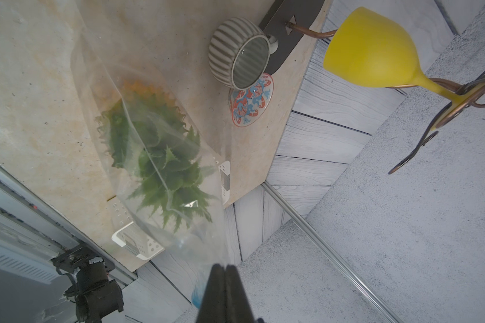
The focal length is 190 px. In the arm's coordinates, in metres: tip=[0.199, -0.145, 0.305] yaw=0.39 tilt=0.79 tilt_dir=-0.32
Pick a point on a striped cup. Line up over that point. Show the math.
Striped cup: at (232, 54)
Where the gripper would land: (70, 40)
Offset right in the image ≈ 0.190 m
Offset up in the image ≈ -0.045 m
Image right, in the arm's axes = (cos(yaw), sin(yaw)) = (cos(0.39), sin(0.39)) = (0.925, 0.380)
Image up, in the arm's axes = (-sin(yaw), cos(yaw)) = (-0.380, 0.925)
Move = offset right × image right + offset up × image up = 0.190 × (0.925, 0.380) + (-0.045) × (-0.380, 0.925) = (0.193, 0.031) m
Target = tip + move = (0.199, -0.145) + (0.193, 0.031) = (0.392, -0.114) m
Length of the move = √(0.193² + 0.031²) = 0.195 m
Already lined up (within 0.02 m)? 0.195 ≥ 0.02, so no
